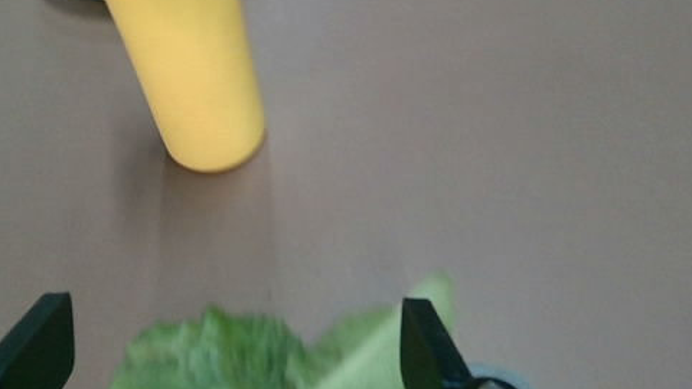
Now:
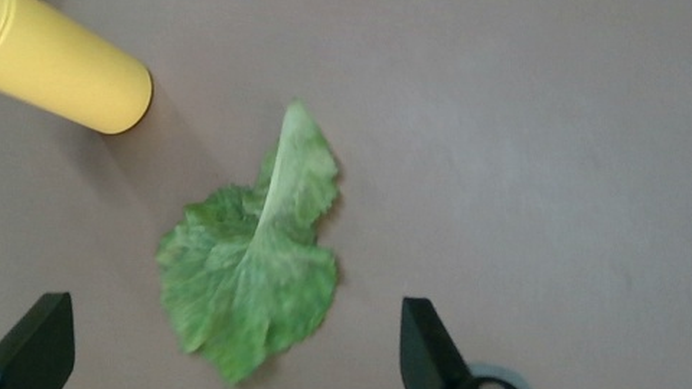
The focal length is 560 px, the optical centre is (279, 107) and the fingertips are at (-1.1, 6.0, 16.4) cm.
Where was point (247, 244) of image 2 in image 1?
out of view
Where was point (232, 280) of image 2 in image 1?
out of view
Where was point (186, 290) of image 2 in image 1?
out of view
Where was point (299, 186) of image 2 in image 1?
out of view
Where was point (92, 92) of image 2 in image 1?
[203, 102]
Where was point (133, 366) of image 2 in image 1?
out of view
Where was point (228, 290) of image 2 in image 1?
out of view
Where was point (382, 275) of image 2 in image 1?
out of view
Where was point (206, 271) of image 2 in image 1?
out of view
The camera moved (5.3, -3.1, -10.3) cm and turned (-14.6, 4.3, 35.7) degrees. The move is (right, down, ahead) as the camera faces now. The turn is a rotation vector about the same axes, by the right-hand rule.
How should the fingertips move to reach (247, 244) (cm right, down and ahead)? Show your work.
In image 1: out of view, so can't triangulate
Depth: about 35.0 cm
Right of the camera = (x - centre x) * depth / focal length = (247 - 279) * 35.0 / 560 = -2.0 cm
Down from the camera = (y - centre y) * depth / focal length = (244 - 107) * 35.0 / 560 = 8.6 cm
Offset = (right, down, depth) - fingertips = (-2.0, 8.6, 35.0) - (-1.1, 6.0, 16.4) = (-0.9, 2.6, 18.6) cm
If I closed now, would that point be between the fingertips? no
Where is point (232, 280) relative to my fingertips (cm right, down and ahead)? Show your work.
In image 1: out of view, so can't triangulate
Depth: about 35.0 cm
Right of the camera = (x - centre x) * depth / focal length = (232 - 279) * 35.0 / 560 = -2.9 cm
Down from the camera = (y - centre y) * depth / focal length = (280 - 107) * 35.0 / 560 = 10.8 cm
Offset = (right, down, depth) - fingertips = (-2.9, 10.8, 35.0) - (-1.1, 6.0, 16.4) = (-1.8, 4.8, 18.6) cm
If I closed now, would that point be between the fingertips? no
